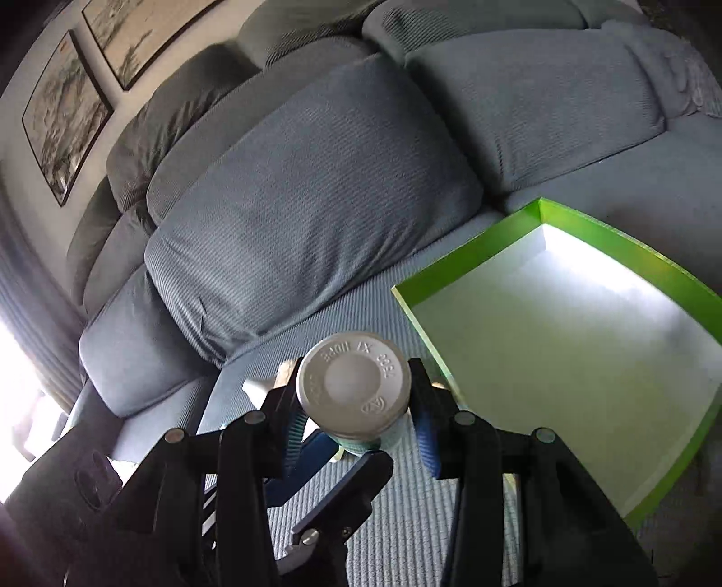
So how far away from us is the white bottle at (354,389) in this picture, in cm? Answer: 9.3 cm
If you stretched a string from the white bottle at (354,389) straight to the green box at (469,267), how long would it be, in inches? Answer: 8.7 in
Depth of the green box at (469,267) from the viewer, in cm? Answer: 27.1 cm
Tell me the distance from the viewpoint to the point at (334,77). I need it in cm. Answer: 34.6 cm
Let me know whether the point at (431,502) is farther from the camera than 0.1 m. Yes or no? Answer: Yes
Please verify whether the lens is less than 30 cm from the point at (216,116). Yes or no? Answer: No
